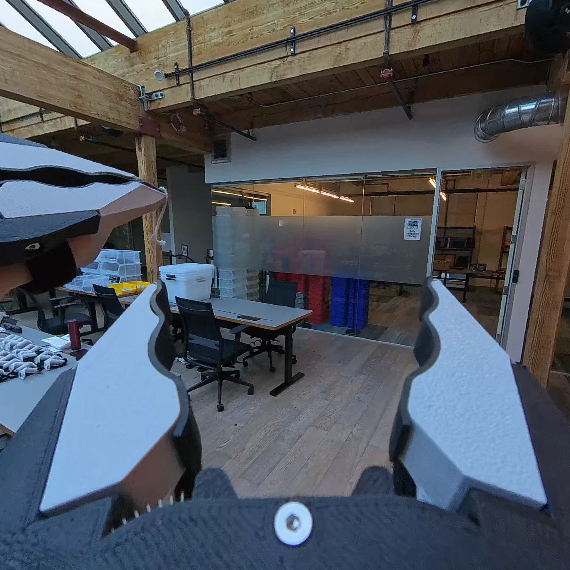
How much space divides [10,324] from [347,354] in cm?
353.5

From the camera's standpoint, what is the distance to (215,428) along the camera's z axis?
2632 millimetres

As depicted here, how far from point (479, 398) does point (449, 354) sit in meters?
0.015

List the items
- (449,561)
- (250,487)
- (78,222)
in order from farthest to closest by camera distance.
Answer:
(250,487) > (78,222) > (449,561)

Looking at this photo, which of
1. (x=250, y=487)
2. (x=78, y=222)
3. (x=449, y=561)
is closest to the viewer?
(x=449, y=561)

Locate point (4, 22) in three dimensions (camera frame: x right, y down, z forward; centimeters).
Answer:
(-407.0, -379.5, 507.2)

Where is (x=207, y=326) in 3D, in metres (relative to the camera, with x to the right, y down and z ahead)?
(-0.681, 0.378, 2.859)

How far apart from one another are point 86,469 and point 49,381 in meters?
2.291

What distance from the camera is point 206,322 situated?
9.305 ft

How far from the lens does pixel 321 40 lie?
3233 mm

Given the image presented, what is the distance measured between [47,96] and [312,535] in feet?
15.848

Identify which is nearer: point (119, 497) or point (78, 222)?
point (119, 497)

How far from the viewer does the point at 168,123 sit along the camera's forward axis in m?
4.944

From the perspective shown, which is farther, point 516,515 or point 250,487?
point 250,487

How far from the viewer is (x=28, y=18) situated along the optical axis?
4.854 meters

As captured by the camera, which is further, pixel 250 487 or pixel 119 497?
pixel 250 487

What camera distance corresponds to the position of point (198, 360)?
3044mm

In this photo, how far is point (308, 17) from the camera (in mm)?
3278

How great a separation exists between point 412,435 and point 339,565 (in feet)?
0.103

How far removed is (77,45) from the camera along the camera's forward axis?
17.232ft

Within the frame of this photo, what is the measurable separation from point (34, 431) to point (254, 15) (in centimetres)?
453.5

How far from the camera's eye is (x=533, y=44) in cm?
226.2

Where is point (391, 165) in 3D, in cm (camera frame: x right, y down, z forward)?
(141.2, -156.5, 426.7)
